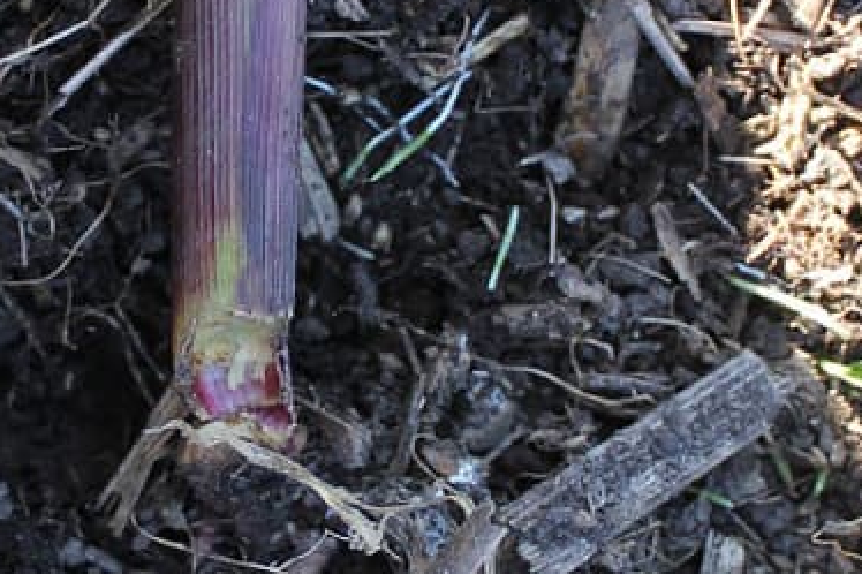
The surface at (107, 95) — depth?
a. 0.499 metres
b. 0.128 metres
c. 0.252 metres
=> a.
i need the depth for the pale wood stick at (641, 469)
a. 0.261 metres
b. 0.926 metres
c. 0.492 metres
d. 1.745 metres
=> c.
Depth estimate for the surface at (494, 487), please.
a. 0.491 metres
b. 0.720 metres
=> a.
Camera-to-surface at (810, 121) range?
a. 1.114 metres
b. 0.118 metres
c. 0.527 metres
d. 0.250 metres
=> c.
depth of the surface at (475, 58)
a. 0.749 metres
b. 0.520 metres
c. 1.077 metres
d. 0.361 metres
=> b.
Between the surface at (494, 487) and the pale wood stick at (641, 469), how far is it?
a. 0.062 metres
b. 0.025 metres
c. 0.040 metres
=> b.
